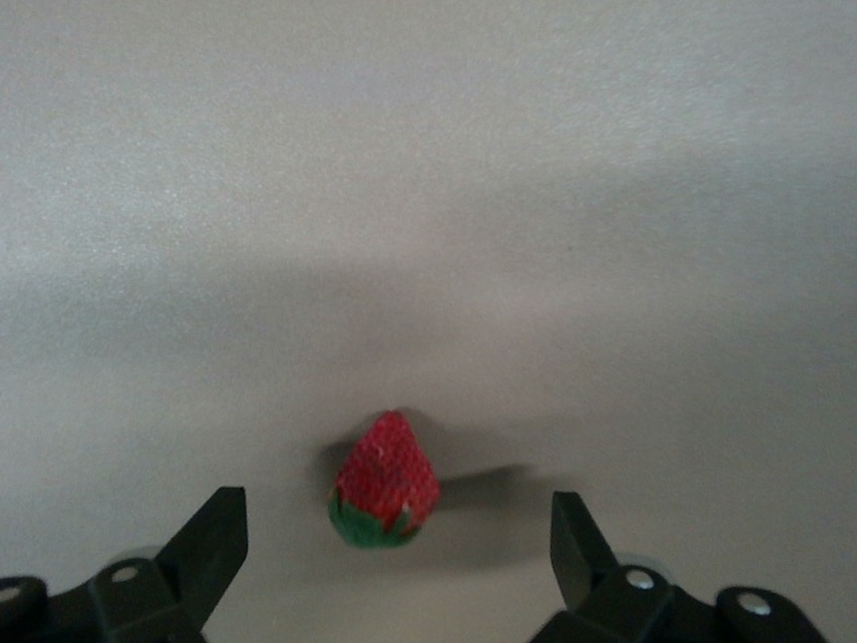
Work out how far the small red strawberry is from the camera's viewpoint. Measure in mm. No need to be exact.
approx. 148 mm
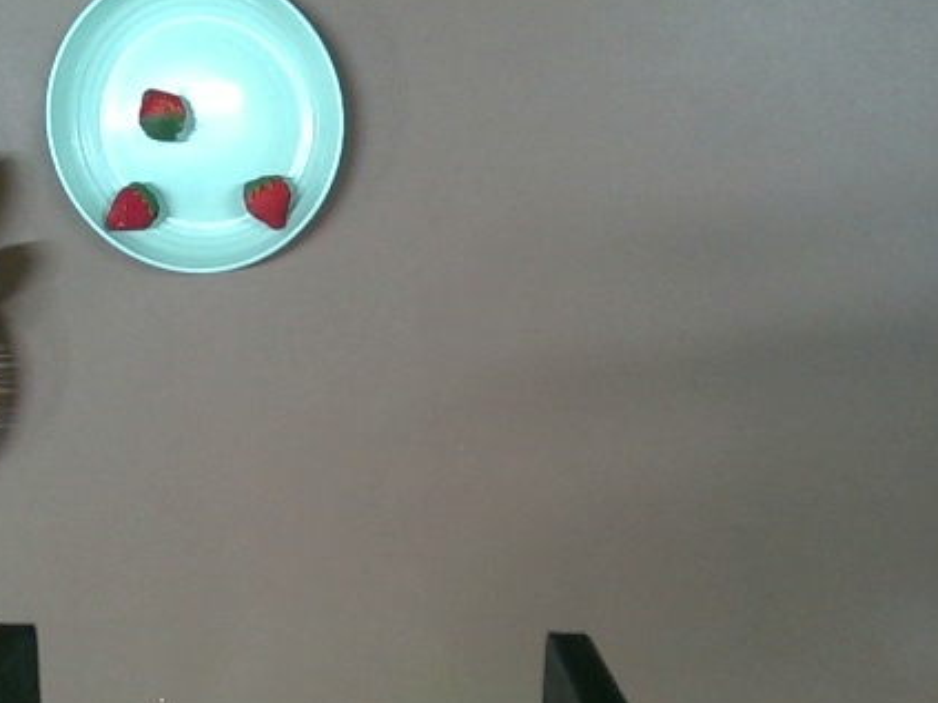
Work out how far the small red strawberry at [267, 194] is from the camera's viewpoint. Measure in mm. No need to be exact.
approx. 570 mm
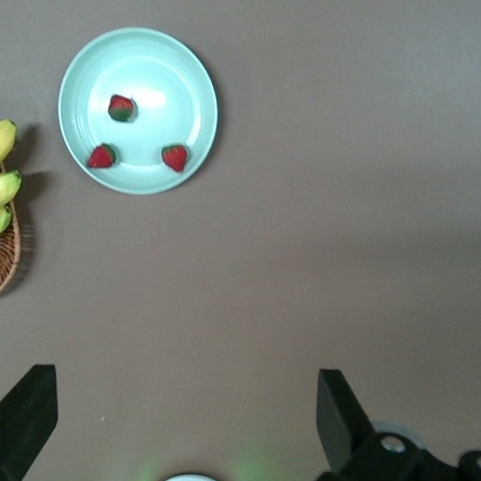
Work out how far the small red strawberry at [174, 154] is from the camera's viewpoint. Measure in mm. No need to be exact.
approx. 551 mm
